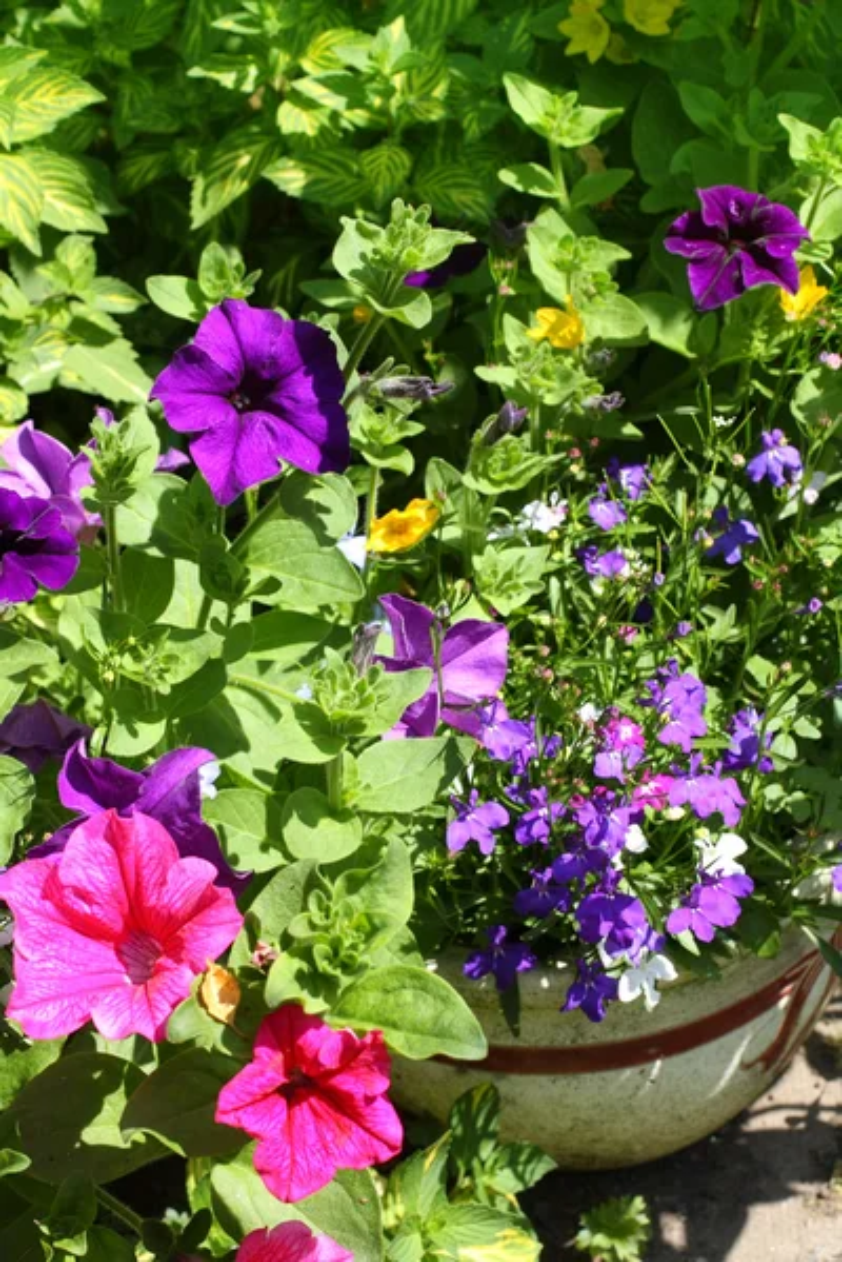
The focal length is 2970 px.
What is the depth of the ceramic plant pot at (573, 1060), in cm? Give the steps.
Opposite edges: (393, 1061), (816, 1022)
Actual span ≈ 16.8 cm
Apparent span = sqrt((816 - 393)^2 + (1061 - 1022)^2) = 425 px
Depth = focal length * actual span / apparent span = 2970 * 16.8 / 425 = 117.4 cm
